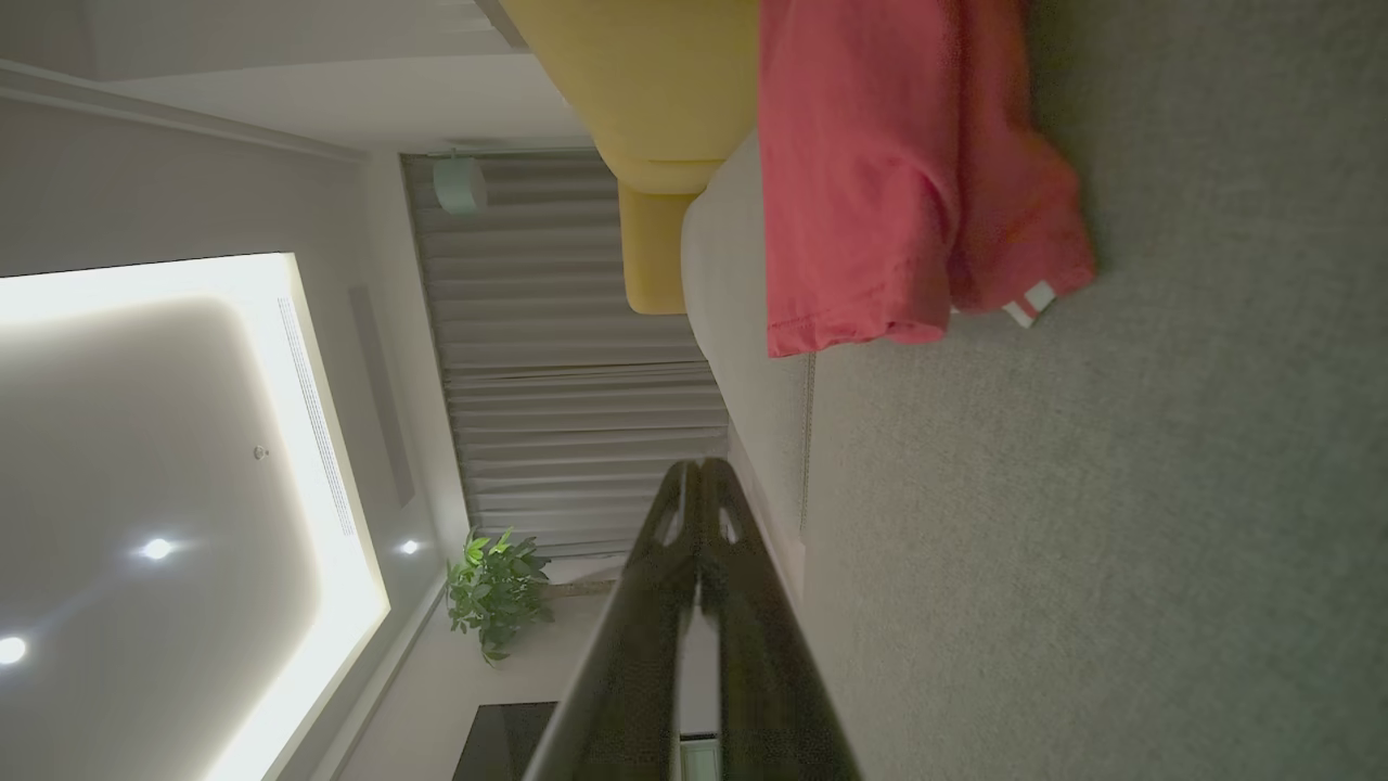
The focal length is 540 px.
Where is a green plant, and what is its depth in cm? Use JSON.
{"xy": [492, 591], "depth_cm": 340.9}
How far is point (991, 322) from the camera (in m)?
0.177
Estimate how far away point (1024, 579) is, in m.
0.166
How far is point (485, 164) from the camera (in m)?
3.342
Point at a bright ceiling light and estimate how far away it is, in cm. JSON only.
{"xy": [158, 550], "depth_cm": 212.0}
